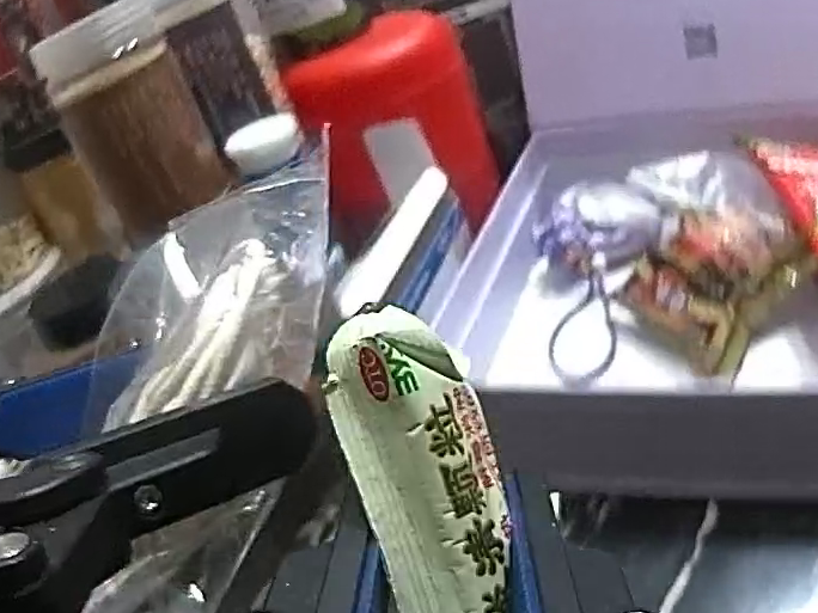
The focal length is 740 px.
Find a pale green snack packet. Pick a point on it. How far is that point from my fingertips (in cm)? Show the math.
Where the fingertips would meet: at (453, 496), depth ≈ 12.9 cm
Pale green snack packet: at (406, 418), depth ≈ 9.6 cm
Forward = object depth − fingertip depth = 9.6 − 12.9 = -3.3 cm
Right of the fingertips ≈ -0.7 cm
Down from the fingertips ≈ -2.0 cm
Distance = √(forward² + right² + down²) = √((-3.3)² + (-0.7)² + (-2.0)²) = 3.9 cm
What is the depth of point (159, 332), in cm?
16.5
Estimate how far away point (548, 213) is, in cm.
43.7
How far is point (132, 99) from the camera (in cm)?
27.7
